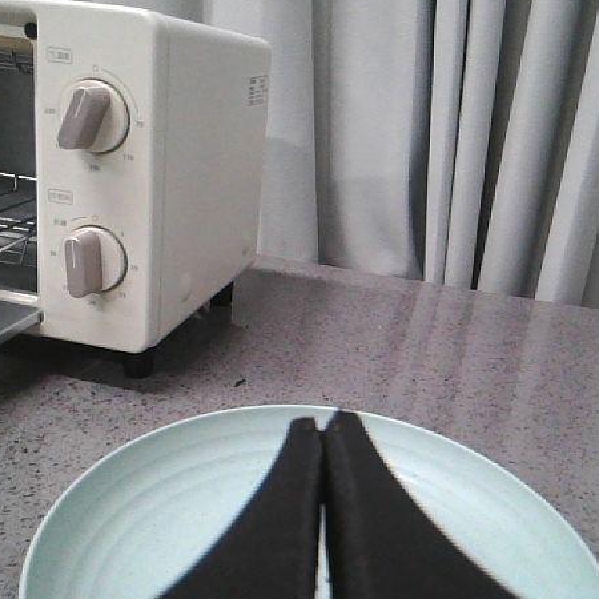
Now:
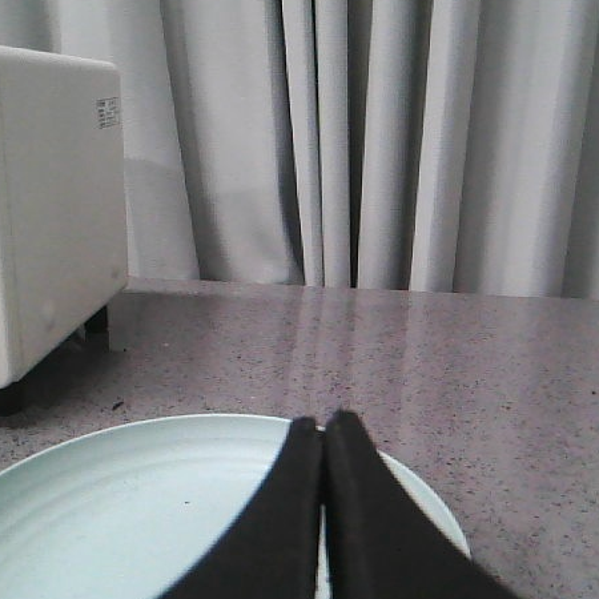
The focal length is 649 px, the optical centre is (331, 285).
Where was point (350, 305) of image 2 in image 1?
[472, 308]
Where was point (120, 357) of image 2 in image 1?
[242, 333]
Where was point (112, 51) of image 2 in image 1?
[262, 29]
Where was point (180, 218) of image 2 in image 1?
[307, 201]
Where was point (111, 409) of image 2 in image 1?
[233, 385]
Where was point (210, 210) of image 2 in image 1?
[337, 195]
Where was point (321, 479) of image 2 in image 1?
on the gripper
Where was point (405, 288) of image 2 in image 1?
[531, 295]
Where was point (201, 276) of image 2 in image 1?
[320, 260]
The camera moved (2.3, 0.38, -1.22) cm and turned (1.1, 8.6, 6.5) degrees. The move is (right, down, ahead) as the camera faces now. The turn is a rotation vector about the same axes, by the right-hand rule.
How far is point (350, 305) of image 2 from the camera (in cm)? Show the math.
Match in image 1: (472, 308)
Lens distortion: small
Corrected for the turn = (472, 308) rotated by (-1.1, -8.6, -6.5) degrees = (375, 310)
Parallax in x = 375 − 350 = 25 px
Pixels from centre = 375 − 331 = 44 px
Depth = (focal length × move right − pixels from centre × move ahead) ÷ parallax = (649 × 2.3 − 44 × (-1.22)) ÷ 25 = (1492.7 − (-53.68)) ÷ 25 = 1546.38 ÷ 25 = 61.9 cm
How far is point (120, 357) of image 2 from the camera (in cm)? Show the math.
Match in image 1: (242, 333)
Lens distortion: small
Corrected for the turn = (242, 333) rotated by (-1.1, -8.6, -6.5) degrees = (147, 363)
Parallax in x = 147 − 120 = 27 px
Pixels from centre = 147 − 331 = -184 px
Depth = (focal length × move right − pixels from centre × move ahead) ÷ parallax = (649 × 2.3 − (-184) × (-1.22)) ÷ 27 = (1492.7 − 224.48) ÷ 27 = 1268.22 ÷ 27 = 47.0 cm
